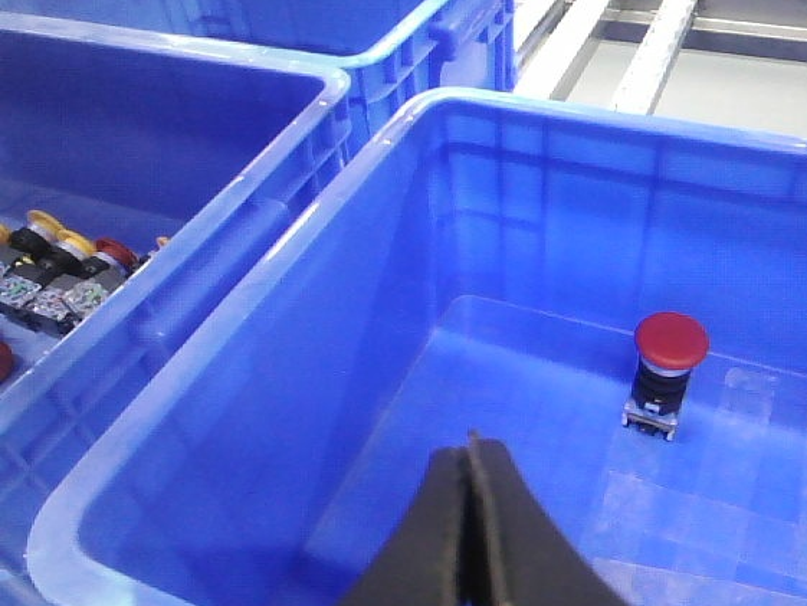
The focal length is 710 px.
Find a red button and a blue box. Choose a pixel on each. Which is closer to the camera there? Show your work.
Red button: at (672, 341), depth ≈ 38.3 cm
Blue box: at (407, 36), depth ≈ 48.9 cm
Comparison: 38.3 < 48.9
Answer: red button
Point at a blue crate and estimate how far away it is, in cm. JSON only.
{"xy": [471, 277], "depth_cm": 51.0}
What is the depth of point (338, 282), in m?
0.361
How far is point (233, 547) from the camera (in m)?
0.323
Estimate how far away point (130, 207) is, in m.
0.616
